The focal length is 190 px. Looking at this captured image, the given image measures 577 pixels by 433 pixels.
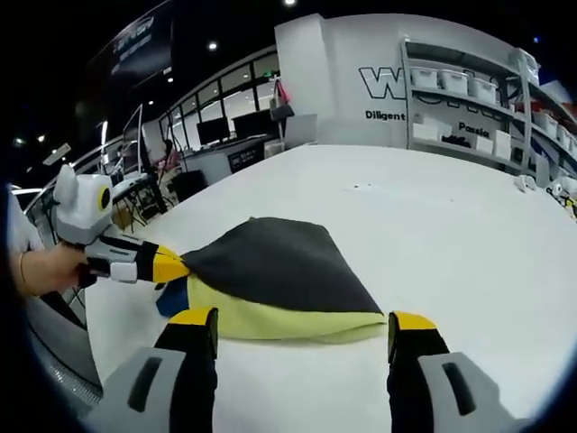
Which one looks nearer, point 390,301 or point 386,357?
point 386,357

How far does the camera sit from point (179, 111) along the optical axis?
4.011m

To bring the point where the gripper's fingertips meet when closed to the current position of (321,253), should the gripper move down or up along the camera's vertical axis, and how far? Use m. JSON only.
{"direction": "up", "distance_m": 0.026}

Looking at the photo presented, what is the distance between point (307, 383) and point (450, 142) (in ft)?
7.309

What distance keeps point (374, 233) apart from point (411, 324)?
20.6cm

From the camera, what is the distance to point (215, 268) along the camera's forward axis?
17.7cm

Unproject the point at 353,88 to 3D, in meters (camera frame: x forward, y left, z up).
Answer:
(1.950, -0.713, 1.808)

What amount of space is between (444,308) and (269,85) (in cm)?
387.6

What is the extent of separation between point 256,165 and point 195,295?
0.679 metres

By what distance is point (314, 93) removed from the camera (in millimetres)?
2010

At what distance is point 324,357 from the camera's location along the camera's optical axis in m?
0.132

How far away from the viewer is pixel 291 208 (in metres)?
0.366

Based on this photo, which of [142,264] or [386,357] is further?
[142,264]

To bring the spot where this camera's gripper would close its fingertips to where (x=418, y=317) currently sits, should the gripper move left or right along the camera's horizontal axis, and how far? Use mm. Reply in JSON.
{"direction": "right", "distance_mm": 51}

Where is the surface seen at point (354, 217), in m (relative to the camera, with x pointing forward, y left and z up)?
(0.310, -0.093, 0.014)

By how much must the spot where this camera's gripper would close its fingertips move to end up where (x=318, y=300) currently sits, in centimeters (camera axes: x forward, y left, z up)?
(2.6, -0.5, -0.8)

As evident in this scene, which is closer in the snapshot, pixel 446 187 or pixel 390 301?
pixel 390 301

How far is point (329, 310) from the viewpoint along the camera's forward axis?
0.147 m

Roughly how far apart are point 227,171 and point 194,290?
6.854 ft

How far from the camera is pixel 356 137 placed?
97.0cm

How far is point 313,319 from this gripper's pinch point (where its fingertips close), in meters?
0.028

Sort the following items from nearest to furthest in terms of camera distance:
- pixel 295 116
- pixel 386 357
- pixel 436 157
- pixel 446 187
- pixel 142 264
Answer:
pixel 386 357 → pixel 142 264 → pixel 446 187 → pixel 436 157 → pixel 295 116

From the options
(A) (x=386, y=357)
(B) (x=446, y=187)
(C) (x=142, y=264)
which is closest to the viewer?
(A) (x=386, y=357)

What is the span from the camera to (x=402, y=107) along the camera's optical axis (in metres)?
1.800

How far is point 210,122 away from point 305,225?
2895 mm

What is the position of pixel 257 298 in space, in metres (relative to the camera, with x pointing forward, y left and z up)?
(0.155, 0.037, -0.063)

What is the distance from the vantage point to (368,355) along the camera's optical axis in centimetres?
12.5
